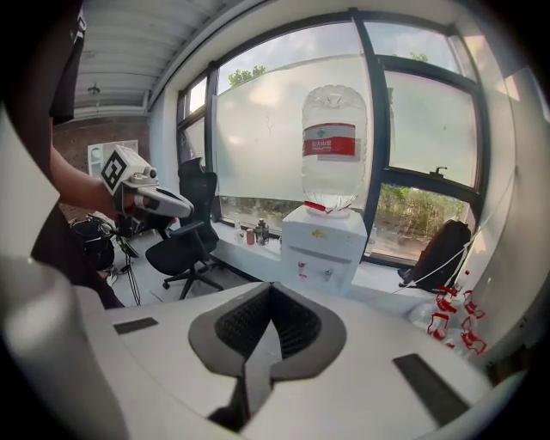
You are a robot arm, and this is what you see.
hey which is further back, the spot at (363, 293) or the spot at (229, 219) The spot at (229, 219).
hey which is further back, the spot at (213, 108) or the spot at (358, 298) The spot at (213, 108).
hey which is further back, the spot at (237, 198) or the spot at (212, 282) The spot at (237, 198).
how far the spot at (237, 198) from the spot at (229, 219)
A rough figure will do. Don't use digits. Thirty-two centimetres.
